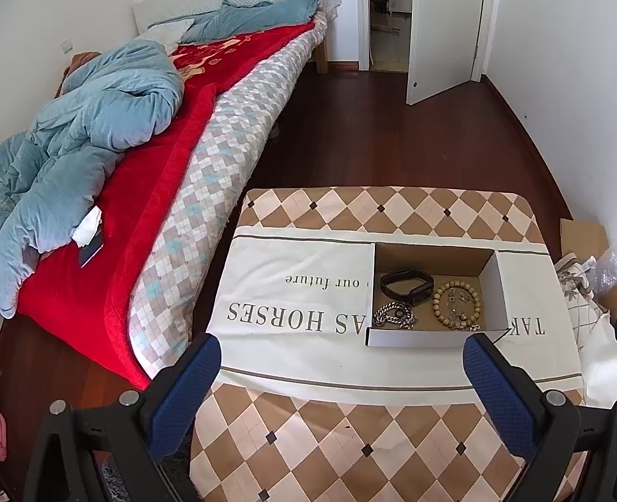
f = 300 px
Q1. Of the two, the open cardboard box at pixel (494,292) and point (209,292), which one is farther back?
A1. point (209,292)

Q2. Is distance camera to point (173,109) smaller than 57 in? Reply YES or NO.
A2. YES

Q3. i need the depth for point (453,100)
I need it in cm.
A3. 155.6 cm

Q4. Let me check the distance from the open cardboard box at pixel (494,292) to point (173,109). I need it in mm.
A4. 790 mm

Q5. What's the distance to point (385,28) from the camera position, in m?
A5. 2.674 m

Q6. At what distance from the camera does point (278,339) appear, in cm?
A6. 40.1 cm

